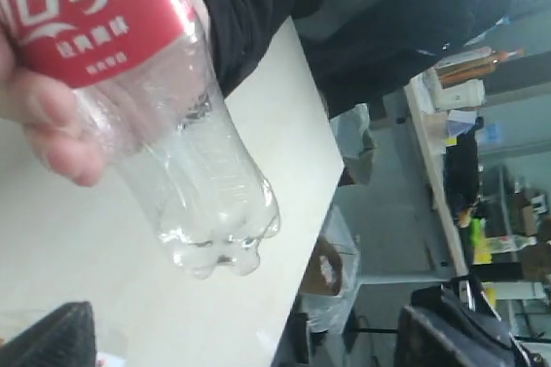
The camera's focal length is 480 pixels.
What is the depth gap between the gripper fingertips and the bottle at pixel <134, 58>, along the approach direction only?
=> 54 mm.
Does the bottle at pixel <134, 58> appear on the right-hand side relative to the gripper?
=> No.
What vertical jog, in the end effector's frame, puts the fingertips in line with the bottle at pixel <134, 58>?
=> 64 mm up.
